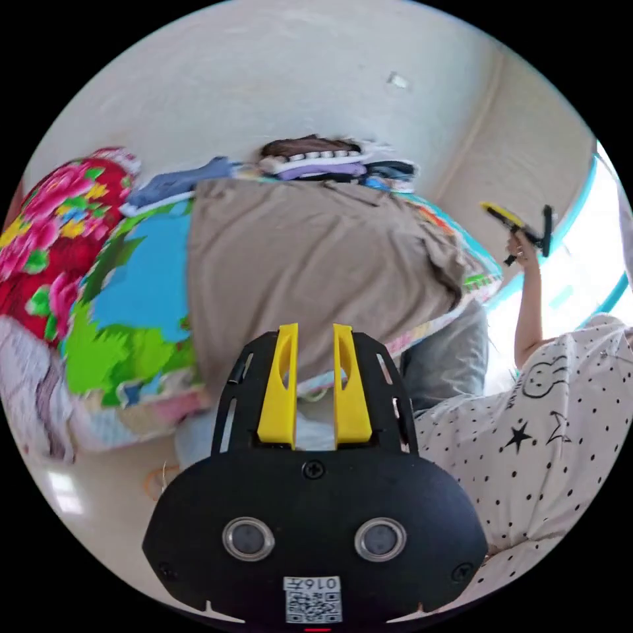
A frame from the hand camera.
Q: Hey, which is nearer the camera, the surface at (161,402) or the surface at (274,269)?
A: the surface at (161,402)
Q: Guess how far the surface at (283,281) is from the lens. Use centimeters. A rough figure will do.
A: approx. 32 cm
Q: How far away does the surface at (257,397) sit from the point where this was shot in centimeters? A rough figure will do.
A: approx. 7 cm
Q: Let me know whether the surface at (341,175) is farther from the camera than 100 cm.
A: no
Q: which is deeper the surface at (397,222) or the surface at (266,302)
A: the surface at (397,222)
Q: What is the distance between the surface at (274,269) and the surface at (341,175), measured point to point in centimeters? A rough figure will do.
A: approx. 68 cm
